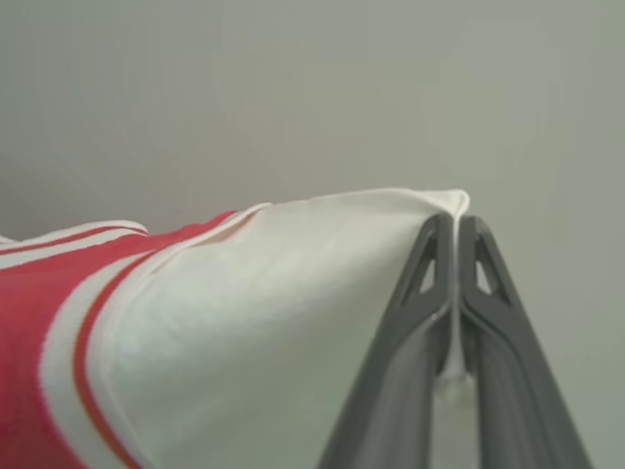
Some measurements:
(1) Tell me if the point at (217, 67) is beyond 12 cm from the camera. (yes/no)
Solution: yes
(2) Compute the norm of the vector from the point at (231, 154) to the point at (608, 134). Reply in plain English.
Solution: The vector from the point at (231, 154) to the point at (608, 134) has a length of 22.3 cm.
(3) What's the distance from my viewpoint to the point at (291, 23)? Reply in plain English.
Solution: The camera sees the point at (291, 23) at a depth of 27.9 cm.
(4) What distance is there between the point at (142, 125) and the point at (217, 67)? Reply in plain English.
Solution: In the real scene, the point at (142, 125) and the point at (217, 67) are separated by 6.1 cm, point to point.
